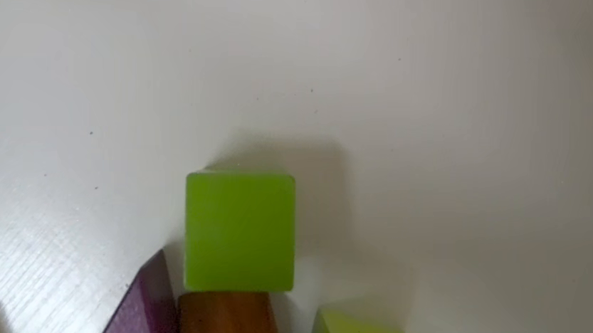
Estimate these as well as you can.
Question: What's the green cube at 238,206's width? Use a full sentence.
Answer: Measured across, the green cube at 238,206 comes to 3 centimetres.

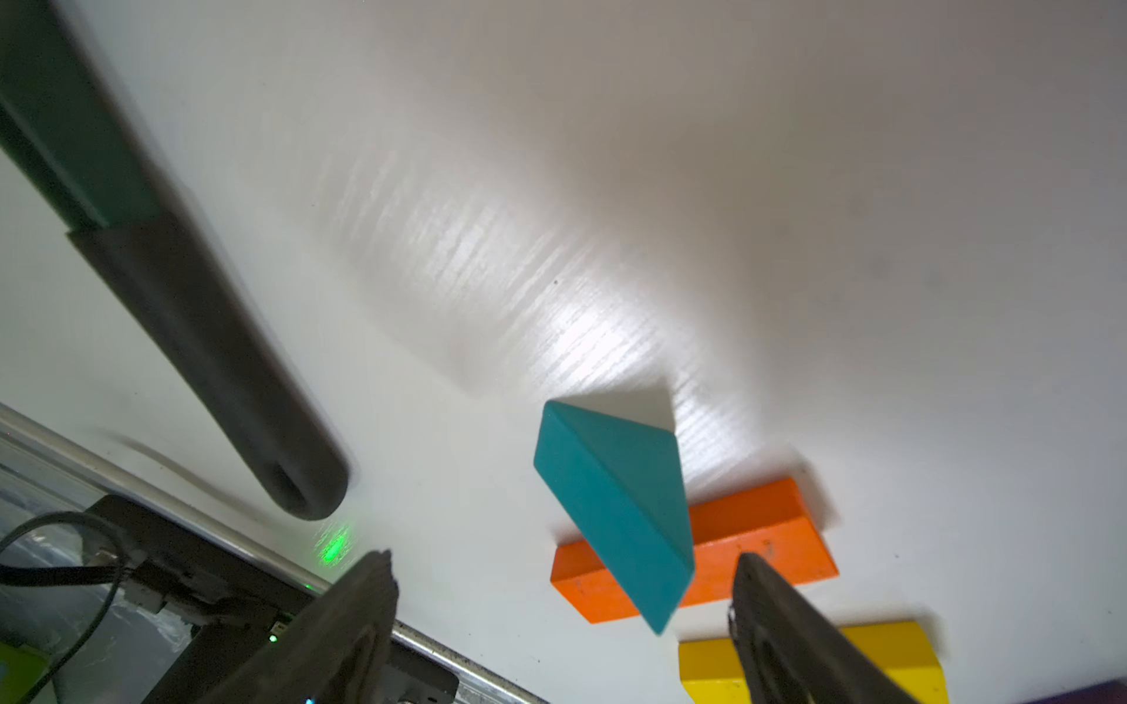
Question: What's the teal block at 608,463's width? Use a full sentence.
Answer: Measured across, the teal block at 608,463 comes to 3 centimetres.

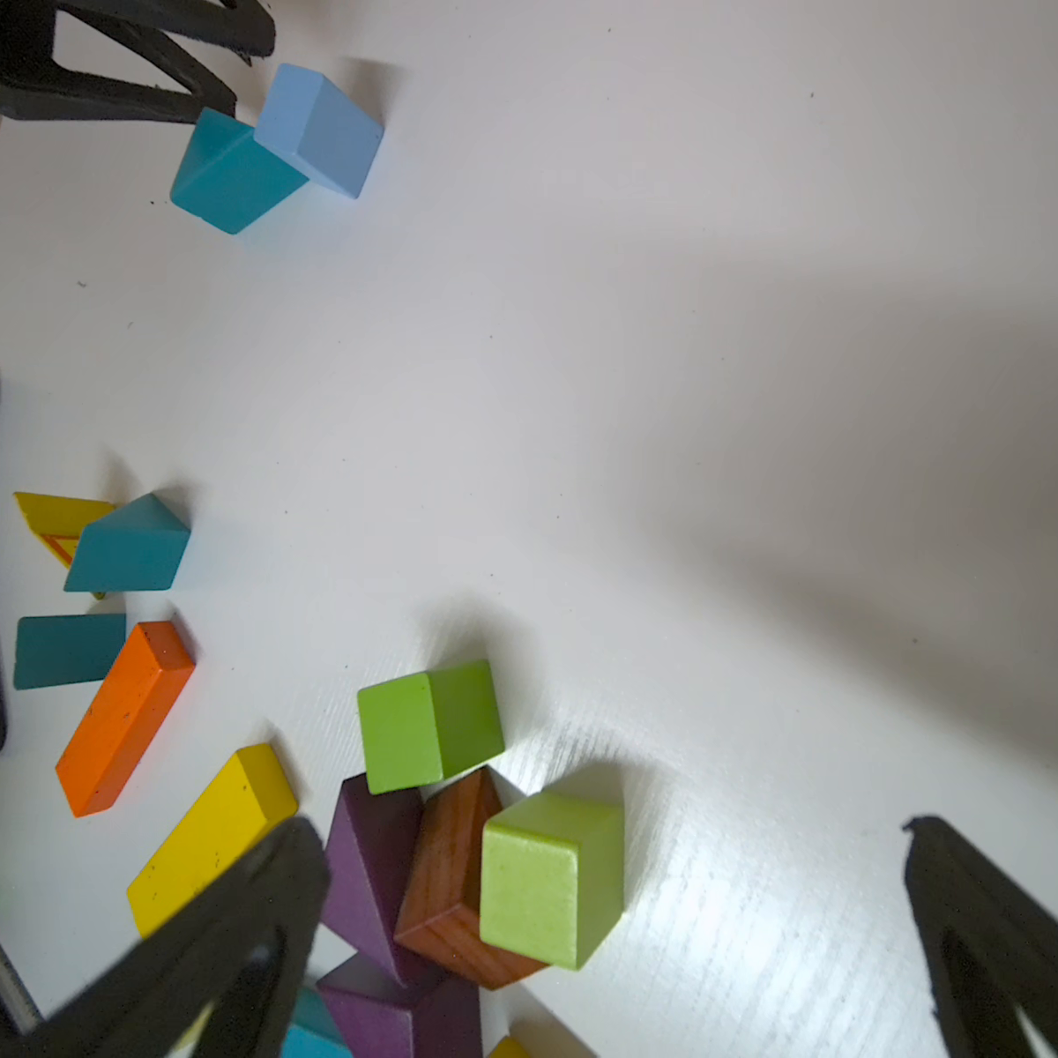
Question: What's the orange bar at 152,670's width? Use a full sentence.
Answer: Measured across, the orange bar at 152,670 comes to 3 centimetres.

